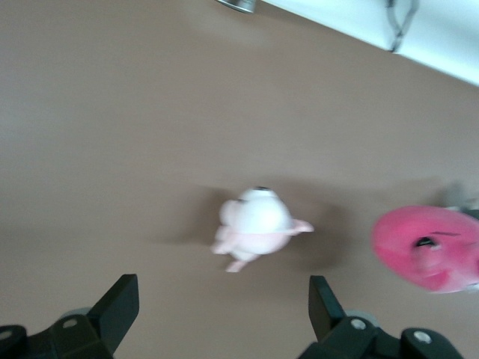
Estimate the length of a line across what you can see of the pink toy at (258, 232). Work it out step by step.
True size ≈ 10.8 cm
Edge pixels: (239, 197), (270, 253)
Apparent size = √((270 - 239)² + (253 - 197)²) = 64 px
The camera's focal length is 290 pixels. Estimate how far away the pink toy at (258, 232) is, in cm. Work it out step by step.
Depth = focal length × true size / apparent size = 290 × 10.8 / 64 = 48.9 cm
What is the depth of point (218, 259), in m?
0.60
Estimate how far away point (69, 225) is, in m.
0.52
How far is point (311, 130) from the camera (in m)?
0.66
